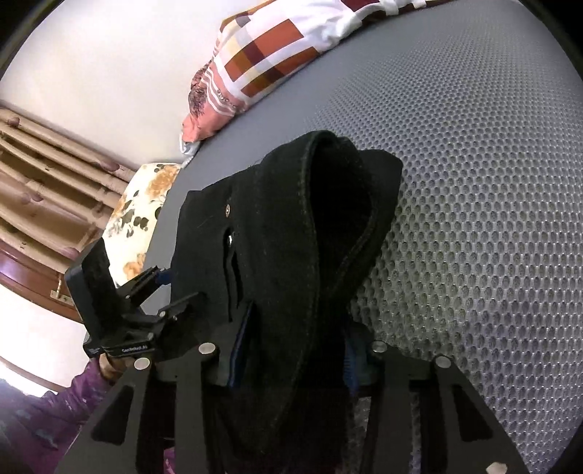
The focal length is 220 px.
Question: Depth of the surface at 195,186 minus depth of the surface at 301,210?
1: 12.9 centimeters
2: 22.6 centimeters
3: 7.4 centimeters
4: 39.7 centimeters
Answer: 4: 39.7 centimeters

Question: Depth of the surface at 269,77 minus depth of the surface at 186,304?
1: 57.5 centimeters
2: 14.0 centimeters
3: 6.9 centimeters
4: 28.4 centimeters
Answer: 2: 14.0 centimeters

Question: Depth of the surface at 454,94 minus depth of the surface at 231,368?
1: 6.8 centimeters
2: 2.2 centimeters
3: 11.9 centimeters
4: 3.9 centimeters
Answer: 4: 3.9 centimeters

Question: What distance is there between the surface at 231,368 and the surface at 298,276?
1: 4.3 centimeters
2: 3.0 centimeters
Answer: 1: 4.3 centimeters

Question: Let me check the distance from the surface at 301,210 to the surface at 269,77.
1: 20.9 centimeters
2: 38.8 centimeters
Answer: 2: 38.8 centimeters

